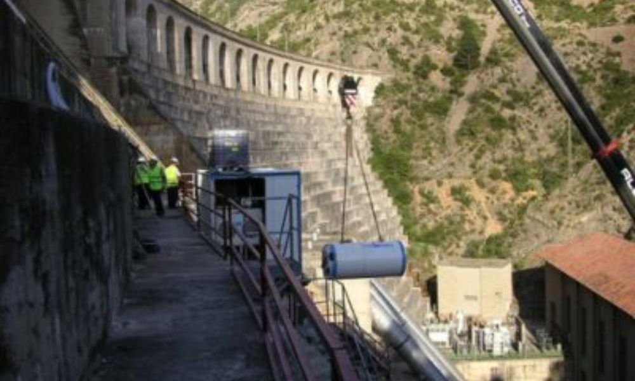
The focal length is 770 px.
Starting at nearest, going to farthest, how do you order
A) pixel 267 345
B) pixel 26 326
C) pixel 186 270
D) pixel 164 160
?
pixel 26 326, pixel 267 345, pixel 186 270, pixel 164 160

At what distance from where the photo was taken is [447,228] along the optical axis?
4400 centimetres

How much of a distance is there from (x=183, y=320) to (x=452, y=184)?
40.6 meters

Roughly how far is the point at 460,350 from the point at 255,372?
25.3 metres

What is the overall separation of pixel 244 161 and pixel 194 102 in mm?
12525

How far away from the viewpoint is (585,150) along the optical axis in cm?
4666

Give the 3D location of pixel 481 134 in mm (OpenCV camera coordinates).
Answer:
(10400, -3534, 48781)

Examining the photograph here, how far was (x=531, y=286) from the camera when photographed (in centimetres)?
3781

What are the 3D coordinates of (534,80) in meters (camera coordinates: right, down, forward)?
(14.62, -7.43, 51.72)

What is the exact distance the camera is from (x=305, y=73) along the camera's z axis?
153ft

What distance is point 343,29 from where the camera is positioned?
193ft

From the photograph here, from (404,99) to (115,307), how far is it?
45369mm

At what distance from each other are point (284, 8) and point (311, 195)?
49.8 m

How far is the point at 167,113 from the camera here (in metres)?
24.3

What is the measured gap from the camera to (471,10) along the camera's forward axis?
203 feet

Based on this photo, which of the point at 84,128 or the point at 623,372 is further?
the point at 623,372

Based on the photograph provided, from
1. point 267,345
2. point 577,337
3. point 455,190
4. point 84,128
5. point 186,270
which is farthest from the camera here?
point 455,190

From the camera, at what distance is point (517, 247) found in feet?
137

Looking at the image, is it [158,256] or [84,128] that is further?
[158,256]

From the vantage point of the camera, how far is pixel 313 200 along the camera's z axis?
3033cm

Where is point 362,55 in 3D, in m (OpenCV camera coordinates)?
(3.30, -9.82, 55.81)

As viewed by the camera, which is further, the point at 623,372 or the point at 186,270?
the point at 623,372

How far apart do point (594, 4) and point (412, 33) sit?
1596cm
